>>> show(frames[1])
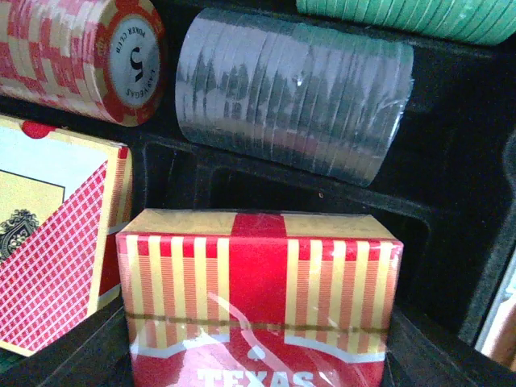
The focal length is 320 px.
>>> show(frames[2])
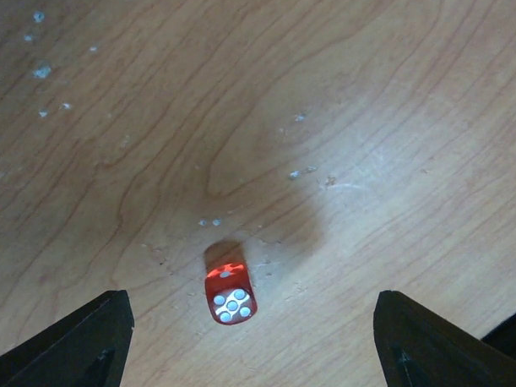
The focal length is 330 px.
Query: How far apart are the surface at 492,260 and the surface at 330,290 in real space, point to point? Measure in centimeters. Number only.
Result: 7.0
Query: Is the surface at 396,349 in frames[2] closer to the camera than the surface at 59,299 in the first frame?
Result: Yes.
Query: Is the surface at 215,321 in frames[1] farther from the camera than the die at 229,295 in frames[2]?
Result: No.
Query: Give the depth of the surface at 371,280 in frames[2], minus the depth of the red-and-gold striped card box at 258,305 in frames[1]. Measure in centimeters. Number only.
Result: 6.2
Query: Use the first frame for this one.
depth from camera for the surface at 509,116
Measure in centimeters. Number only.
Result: 7.8
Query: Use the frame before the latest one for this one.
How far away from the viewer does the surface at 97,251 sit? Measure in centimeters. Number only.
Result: 11.2
